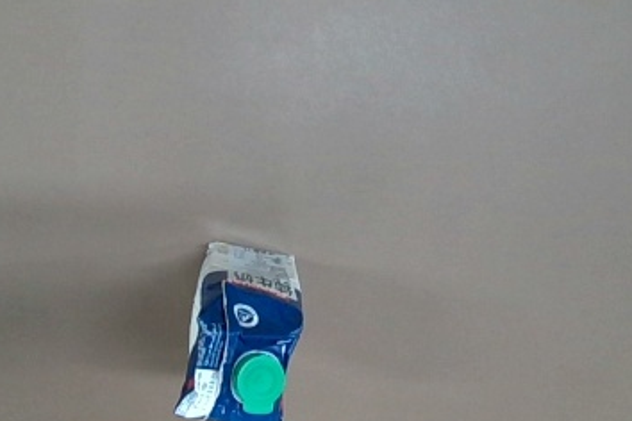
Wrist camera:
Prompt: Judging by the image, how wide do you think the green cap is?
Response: Approx. 0.03 meters.

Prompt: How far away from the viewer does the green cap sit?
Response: Approx. 0.41 meters.

